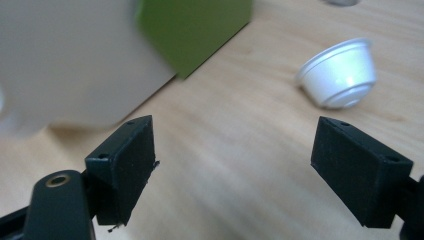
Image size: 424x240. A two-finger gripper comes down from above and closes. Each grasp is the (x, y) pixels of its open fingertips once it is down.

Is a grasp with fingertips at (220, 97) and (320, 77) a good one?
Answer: No

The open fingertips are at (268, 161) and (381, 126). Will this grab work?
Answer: No

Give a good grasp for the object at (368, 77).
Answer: [[287, 97], [385, 78]]

